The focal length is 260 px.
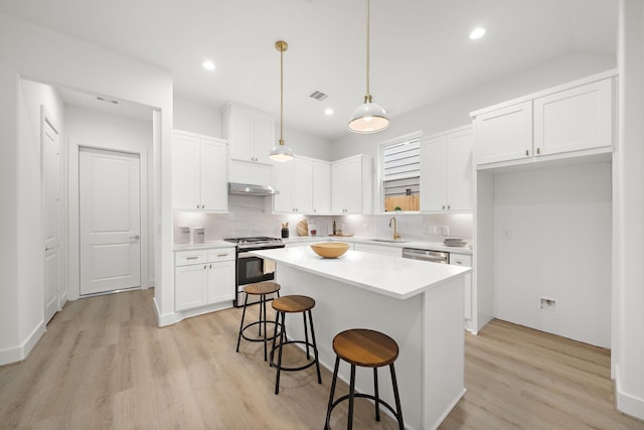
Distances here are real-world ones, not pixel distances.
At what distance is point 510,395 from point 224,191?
386 cm

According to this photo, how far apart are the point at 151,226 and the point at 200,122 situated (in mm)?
2074

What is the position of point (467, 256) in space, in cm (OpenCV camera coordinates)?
(168, 48, 297)

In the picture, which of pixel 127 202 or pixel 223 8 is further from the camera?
pixel 127 202

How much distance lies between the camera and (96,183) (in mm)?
4184

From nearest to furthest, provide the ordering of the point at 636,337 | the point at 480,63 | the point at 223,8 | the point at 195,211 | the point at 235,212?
the point at 636,337 < the point at 223,8 < the point at 480,63 < the point at 195,211 < the point at 235,212

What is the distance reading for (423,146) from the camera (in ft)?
12.1

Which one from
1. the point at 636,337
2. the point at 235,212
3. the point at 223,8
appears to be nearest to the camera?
the point at 636,337

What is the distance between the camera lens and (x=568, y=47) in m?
2.63

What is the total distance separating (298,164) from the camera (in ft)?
15.8

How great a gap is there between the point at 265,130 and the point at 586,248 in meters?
4.36

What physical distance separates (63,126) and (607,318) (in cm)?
718

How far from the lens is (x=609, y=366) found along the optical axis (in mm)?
2213

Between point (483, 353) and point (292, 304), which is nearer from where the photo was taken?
point (292, 304)

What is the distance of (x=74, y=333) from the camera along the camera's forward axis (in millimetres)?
2826

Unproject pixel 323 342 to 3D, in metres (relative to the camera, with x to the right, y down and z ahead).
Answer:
(0.01, 1.12, 2.24)

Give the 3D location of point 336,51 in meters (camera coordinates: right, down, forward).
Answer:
(0.16, -1.74, 2.74)

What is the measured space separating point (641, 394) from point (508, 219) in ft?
6.14

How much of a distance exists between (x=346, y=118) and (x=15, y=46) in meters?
3.94

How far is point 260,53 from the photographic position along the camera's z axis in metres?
2.78

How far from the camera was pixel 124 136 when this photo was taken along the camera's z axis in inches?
171

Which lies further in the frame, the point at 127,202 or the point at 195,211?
the point at 127,202

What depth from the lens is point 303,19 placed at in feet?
7.50
